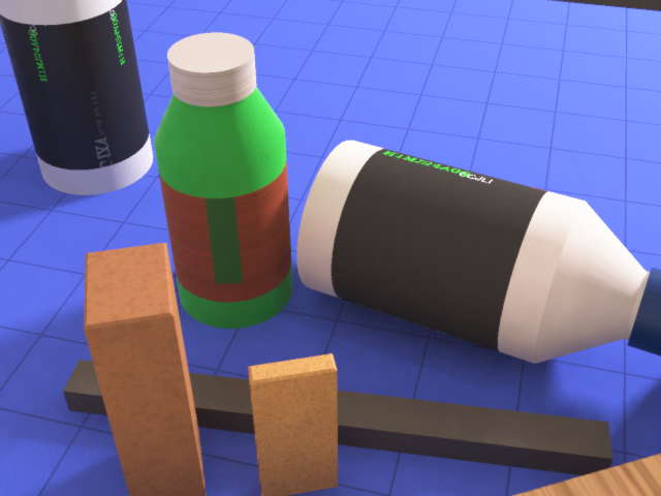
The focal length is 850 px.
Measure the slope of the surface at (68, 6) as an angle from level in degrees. Roughly 90 degrees
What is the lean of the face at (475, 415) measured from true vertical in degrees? Roughly 90 degrees
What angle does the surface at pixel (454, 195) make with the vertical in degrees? Roughly 79 degrees
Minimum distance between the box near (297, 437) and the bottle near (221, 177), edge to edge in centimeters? Roughly 8 cm
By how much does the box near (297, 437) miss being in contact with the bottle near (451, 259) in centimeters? Roughly 6 cm
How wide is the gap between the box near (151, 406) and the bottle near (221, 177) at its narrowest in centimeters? Roughly 5 cm
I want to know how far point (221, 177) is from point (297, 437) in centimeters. Roughly 9 cm
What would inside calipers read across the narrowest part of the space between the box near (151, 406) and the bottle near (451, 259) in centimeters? Roughly 7 cm
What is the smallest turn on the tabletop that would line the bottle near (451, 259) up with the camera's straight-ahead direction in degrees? Roughly 63 degrees
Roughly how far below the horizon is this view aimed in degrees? Roughly 40 degrees
